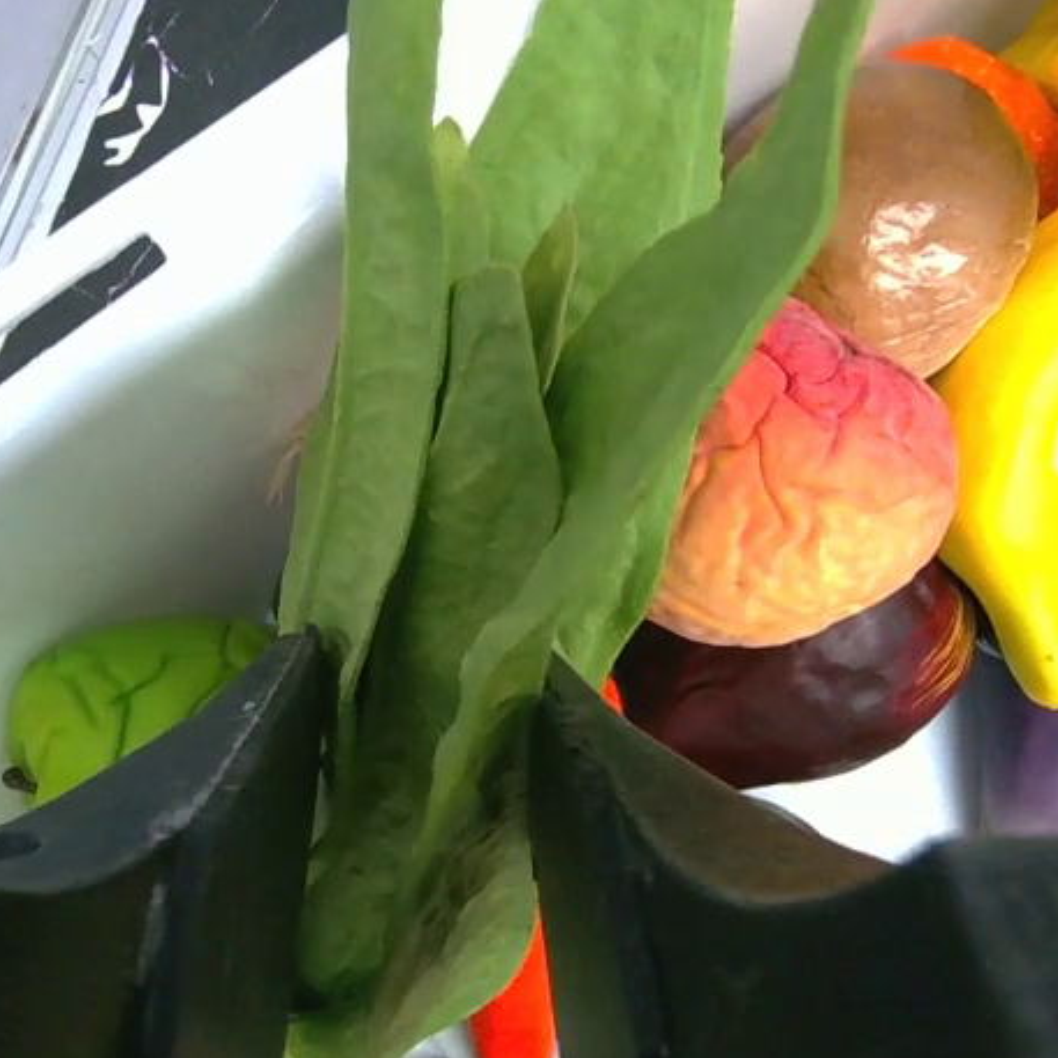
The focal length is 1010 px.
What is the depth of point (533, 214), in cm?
12.5
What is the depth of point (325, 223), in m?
0.139
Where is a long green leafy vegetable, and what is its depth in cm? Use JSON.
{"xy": [568, 288], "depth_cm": 12.4}
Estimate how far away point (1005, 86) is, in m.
0.224
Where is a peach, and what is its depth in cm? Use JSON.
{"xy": [813, 519], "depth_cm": 16.0}
